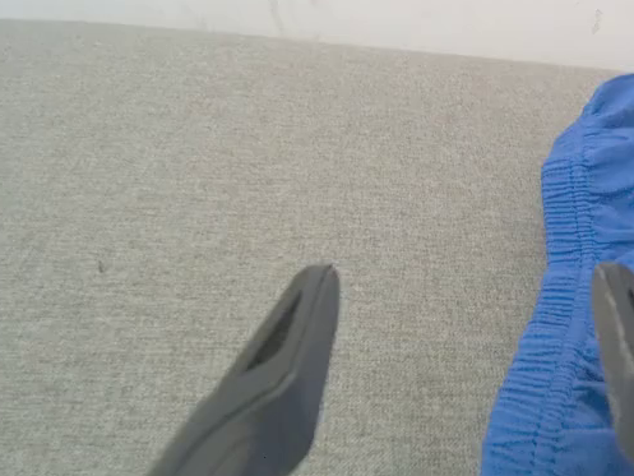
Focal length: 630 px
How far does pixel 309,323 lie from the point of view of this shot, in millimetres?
~95 millimetres
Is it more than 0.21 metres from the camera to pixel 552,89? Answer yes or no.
Yes
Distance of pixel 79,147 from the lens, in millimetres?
~308 millimetres
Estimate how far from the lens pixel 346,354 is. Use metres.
~0.198 metres
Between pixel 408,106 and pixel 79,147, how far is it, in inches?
~5.8 inches
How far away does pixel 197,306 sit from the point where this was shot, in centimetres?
~23.2 centimetres
